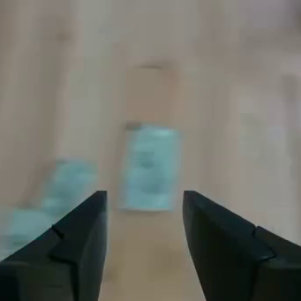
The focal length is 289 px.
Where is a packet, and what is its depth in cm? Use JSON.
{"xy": [150, 167], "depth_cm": 19.8}
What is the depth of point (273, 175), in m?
0.210
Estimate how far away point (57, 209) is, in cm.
18.2
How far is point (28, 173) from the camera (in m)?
0.187
